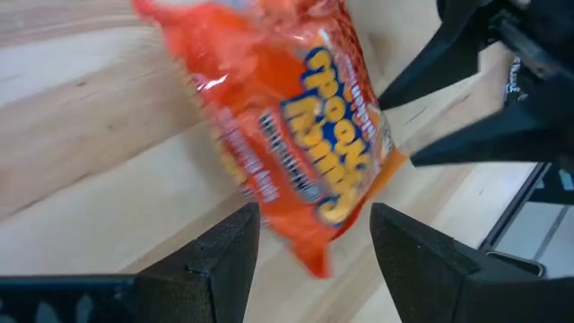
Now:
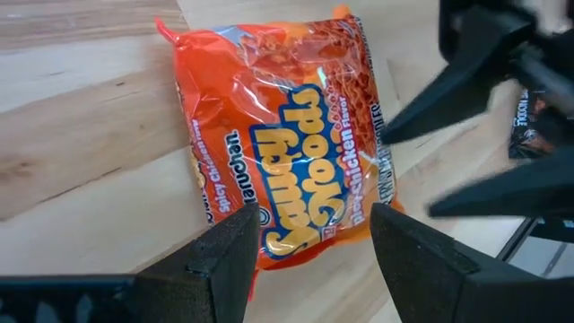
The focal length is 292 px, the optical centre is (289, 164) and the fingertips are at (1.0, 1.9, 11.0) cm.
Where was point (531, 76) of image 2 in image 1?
[508, 40]
